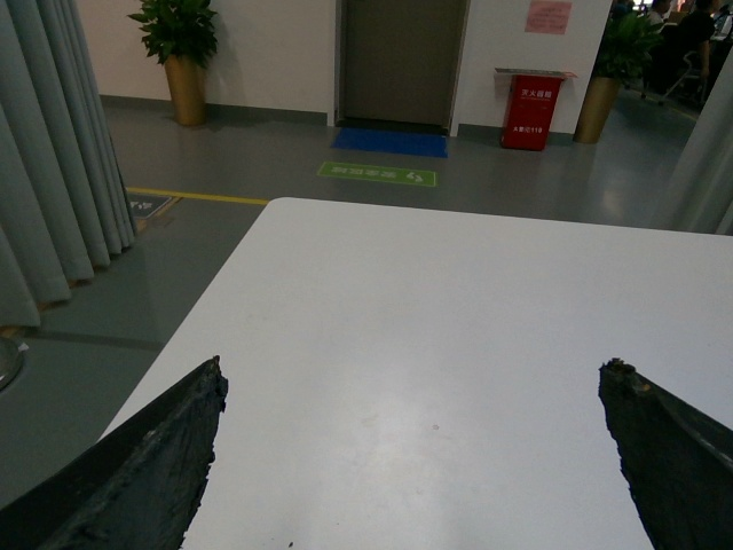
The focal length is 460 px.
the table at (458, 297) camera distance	21 inches
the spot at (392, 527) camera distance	11 inches
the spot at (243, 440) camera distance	13 inches
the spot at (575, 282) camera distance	23 inches
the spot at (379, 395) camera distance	15 inches
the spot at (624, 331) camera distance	19 inches
